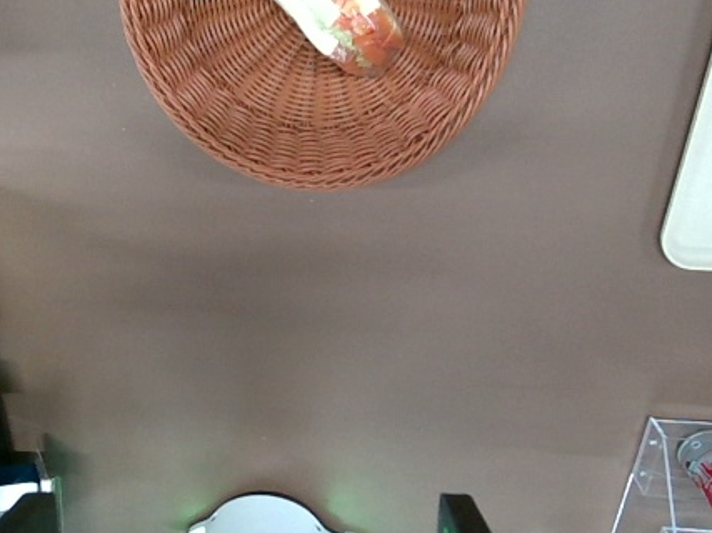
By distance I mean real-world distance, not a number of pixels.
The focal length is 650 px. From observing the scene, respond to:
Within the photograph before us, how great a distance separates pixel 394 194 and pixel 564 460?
356 mm

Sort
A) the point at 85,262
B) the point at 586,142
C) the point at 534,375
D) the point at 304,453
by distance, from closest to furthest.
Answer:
1. the point at 586,142
2. the point at 85,262
3. the point at 534,375
4. the point at 304,453

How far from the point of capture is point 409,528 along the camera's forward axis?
755 millimetres

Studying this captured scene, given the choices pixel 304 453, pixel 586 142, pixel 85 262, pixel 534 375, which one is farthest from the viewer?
pixel 304 453

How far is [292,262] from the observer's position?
61.8cm

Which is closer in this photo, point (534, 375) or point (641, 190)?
point (641, 190)

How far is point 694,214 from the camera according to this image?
1.940ft

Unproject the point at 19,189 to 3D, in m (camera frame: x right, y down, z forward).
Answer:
(-0.318, -0.074, 0.588)

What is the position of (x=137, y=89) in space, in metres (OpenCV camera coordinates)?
(-0.189, -0.153, 0.551)

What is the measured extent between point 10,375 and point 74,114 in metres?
0.309

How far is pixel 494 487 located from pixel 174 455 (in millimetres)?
364

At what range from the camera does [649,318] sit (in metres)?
0.637

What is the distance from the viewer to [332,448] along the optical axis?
27.89 inches

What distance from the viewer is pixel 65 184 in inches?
23.10

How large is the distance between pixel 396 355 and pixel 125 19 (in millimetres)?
392

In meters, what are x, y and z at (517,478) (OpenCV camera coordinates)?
(0.178, 0.235, 0.720)

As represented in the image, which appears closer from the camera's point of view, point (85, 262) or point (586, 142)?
point (586, 142)

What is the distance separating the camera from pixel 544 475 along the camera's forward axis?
71.8cm

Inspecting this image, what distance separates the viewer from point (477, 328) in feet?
2.112

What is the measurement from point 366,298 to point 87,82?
0.320 metres

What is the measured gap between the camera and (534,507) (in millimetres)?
737

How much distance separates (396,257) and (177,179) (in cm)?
21.4

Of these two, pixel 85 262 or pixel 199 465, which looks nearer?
pixel 85 262
